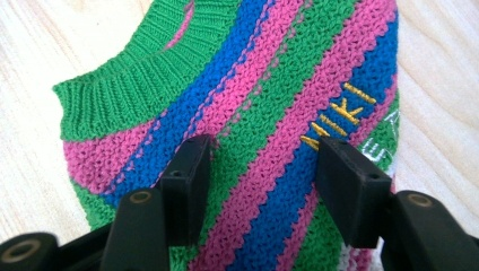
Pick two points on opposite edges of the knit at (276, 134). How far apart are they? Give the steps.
Actual size ≈ 12.4 cm
Opposite edges: (61, 134), (398, 134)
Apparent size = 398 - 61 = 337 px
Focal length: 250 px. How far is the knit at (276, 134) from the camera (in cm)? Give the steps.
Distance from the camera = focal length * actual size / apparent size = 250 * 12.4 / 337 = 9.2 cm
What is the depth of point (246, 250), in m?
0.085
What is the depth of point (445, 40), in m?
0.119
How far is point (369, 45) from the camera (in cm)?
8.6
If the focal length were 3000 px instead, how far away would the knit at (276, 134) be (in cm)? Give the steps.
Distance from the camera = focal length * actual size / apparent size = 3000 * 12.4 / 337 = 110.4 cm
